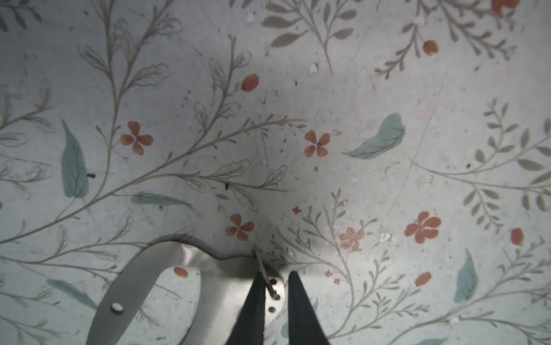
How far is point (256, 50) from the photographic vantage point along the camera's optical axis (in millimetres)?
81

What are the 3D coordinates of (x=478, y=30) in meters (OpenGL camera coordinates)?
(0.082, 0.053, -0.078)

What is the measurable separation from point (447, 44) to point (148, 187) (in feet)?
0.476

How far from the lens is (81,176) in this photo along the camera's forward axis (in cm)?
9.5

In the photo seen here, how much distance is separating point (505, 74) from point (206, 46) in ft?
0.412

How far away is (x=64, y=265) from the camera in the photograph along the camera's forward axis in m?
0.107

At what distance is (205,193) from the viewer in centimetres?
9.6

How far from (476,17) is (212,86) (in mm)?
110

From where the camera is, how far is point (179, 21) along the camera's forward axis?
0.258 ft

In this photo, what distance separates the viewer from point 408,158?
0.295 feet

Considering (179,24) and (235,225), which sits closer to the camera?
(179,24)

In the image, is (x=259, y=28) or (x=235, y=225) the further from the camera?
(x=235, y=225)

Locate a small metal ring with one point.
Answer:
[269,285]

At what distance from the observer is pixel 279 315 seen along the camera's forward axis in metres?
0.112

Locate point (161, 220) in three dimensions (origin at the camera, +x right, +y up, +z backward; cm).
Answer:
(-5.9, -2.3, -9.9)

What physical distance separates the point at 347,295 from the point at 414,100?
0.325 feet

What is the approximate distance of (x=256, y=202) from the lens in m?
0.096
